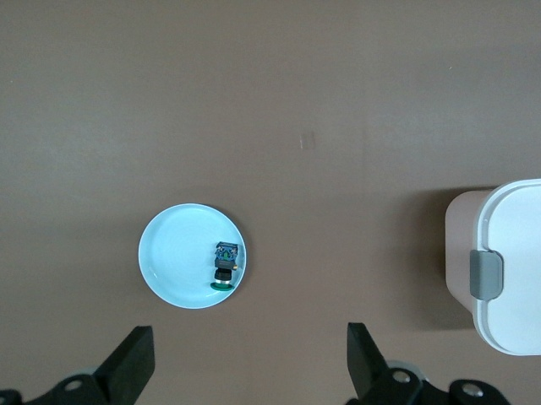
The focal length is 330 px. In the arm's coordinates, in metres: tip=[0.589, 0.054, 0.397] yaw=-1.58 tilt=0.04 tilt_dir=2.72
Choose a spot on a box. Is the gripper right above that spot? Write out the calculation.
Box: at (507, 271)
Where the gripper would land: (270, 213)
Error right in the picture ≈ 0.306 m
Error up in the picture ≈ -0.057 m
Picture right, in the arm's axes = (cos(yaw), sin(yaw)) = (cos(-1.58), sin(-1.58)) = (-0.009, -1.000)
Picture up, in the arm's axes = (-sin(yaw), cos(yaw)) = (1.000, -0.009)
Move = error right · picture right + error up · picture up = 0.306 · (-0.009, -1.000) + (-0.057) · (1.000, -0.009) = (-0.060, -0.305) m
Goal = tip + move = (0.589, 0.054) + (-0.060, -0.305) = (0.529, -0.251) m
Distance to move = √((-0.060)² + (-0.305)²) = 0.311 m
Lined up (within 0.02 m)? 0.311 ≥ 0.02, so no
